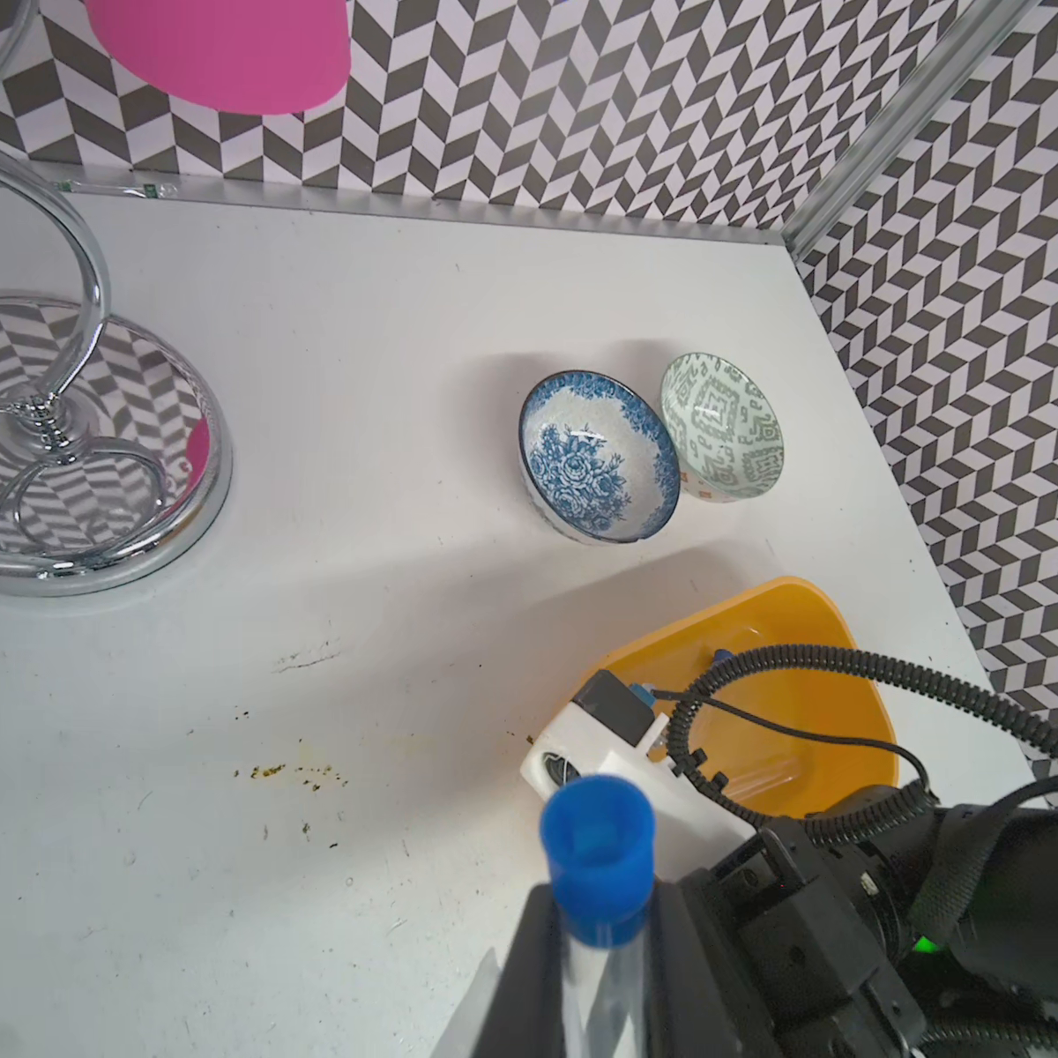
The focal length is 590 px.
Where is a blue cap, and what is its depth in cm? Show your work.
Location: (596, 847)
Opposite edges: (547, 862), (653, 862)
Span in pixels = 653 - 547 = 106 px
Actual span ~ 1.5 cm
Distance = focal length * actual span / span in pixels = 590 * 1.5 / 106 = 8.3 cm
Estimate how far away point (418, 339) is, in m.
0.436
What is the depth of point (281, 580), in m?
0.337
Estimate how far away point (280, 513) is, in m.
0.349
